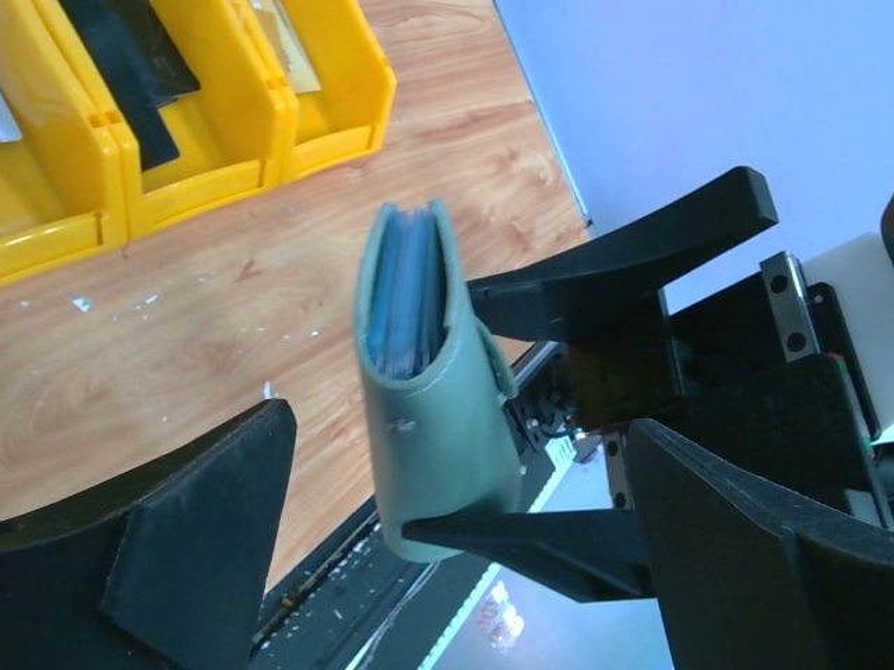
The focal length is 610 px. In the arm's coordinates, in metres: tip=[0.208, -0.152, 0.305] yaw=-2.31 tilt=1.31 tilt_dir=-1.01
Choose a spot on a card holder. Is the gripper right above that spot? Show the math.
Card holder: at (440, 436)
Where the gripper would land: (433, 420)
Gap right in the picture ~ 0.007 m
Gap up in the picture ~ -0.003 m
Picture right, in the arm's axes = (cos(yaw), sin(yaw)) = (cos(-2.31), sin(-2.31)) = (-0.674, -0.739)
Picture up, in the arm's axes = (-sin(yaw), cos(yaw)) = (0.739, -0.674)
Move = gap right * picture right + gap up * picture up = 0.007 * (-0.674, -0.739) + (-0.003) * (0.739, -0.674) = (-0.007, -0.003) m
New position = tip + move = (0.208, -0.152) + (-0.007, -0.003) = (0.201, -0.155) m
Distance to move = sqrt((-0.007)**2 + (-0.003)**2) = 0.008 m
Lined up (within 0.02 m)? 0.008 < 0.02, so yes
